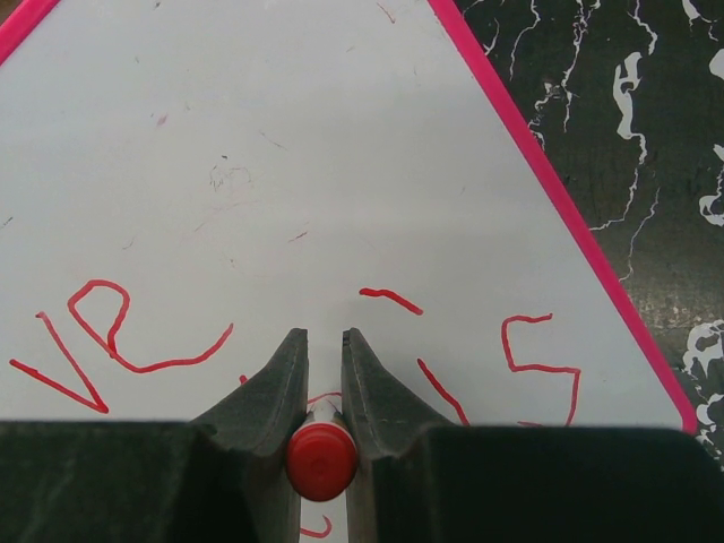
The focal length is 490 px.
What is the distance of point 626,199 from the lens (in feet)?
0.921

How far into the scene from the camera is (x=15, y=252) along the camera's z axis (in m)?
0.154

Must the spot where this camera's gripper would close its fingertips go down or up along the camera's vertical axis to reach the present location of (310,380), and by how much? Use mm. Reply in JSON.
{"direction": "down", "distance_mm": 23}

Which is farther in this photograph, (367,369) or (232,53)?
(232,53)

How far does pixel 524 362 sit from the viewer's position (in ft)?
0.649

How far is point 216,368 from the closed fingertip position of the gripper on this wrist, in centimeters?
5.4

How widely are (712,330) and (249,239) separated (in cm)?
23.9

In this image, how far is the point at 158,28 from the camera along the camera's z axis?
0.134 meters

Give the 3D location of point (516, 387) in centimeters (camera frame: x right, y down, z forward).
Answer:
(6.2, 4.7, 20.3)

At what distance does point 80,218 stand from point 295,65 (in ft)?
0.277

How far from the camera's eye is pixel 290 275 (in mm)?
171

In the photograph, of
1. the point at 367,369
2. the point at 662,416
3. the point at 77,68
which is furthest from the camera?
the point at 662,416

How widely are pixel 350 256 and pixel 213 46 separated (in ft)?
0.256

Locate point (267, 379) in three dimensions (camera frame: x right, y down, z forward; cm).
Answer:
(-2.0, 2.2, 10.0)

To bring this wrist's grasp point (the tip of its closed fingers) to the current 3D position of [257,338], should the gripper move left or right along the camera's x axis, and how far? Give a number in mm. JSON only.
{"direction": "left", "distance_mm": 22}

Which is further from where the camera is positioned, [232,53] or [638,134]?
[638,134]

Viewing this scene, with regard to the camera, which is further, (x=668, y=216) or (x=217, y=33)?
(x=668, y=216)

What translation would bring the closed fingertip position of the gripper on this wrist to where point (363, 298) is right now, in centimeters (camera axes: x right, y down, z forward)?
(1.8, -0.9, 3.0)

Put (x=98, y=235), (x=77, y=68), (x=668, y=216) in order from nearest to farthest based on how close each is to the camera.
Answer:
1. (x=77, y=68)
2. (x=98, y=235)
3. (x=668, y=216)

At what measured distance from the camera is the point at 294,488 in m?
0.083

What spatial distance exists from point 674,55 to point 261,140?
0.847 ft

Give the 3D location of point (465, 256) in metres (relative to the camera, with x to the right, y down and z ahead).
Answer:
(0.036, -0.005, 0.177)

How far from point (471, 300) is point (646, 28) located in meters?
0.223

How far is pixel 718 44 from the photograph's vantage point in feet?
0.914

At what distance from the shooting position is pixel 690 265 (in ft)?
0.871

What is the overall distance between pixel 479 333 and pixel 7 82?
174 mm

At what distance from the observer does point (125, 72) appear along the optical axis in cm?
13.8
